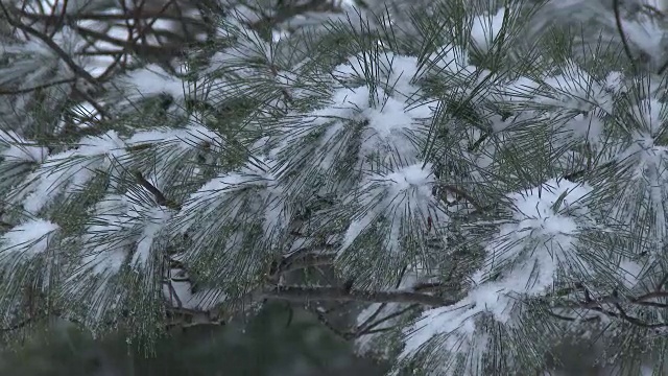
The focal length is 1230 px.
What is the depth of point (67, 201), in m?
1.30
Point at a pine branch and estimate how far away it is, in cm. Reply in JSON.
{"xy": [350, 295], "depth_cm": 139.6}
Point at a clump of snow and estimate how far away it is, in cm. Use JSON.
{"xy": [392, 202], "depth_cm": 109.7}
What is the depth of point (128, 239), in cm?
123.4
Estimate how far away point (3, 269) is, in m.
1.30
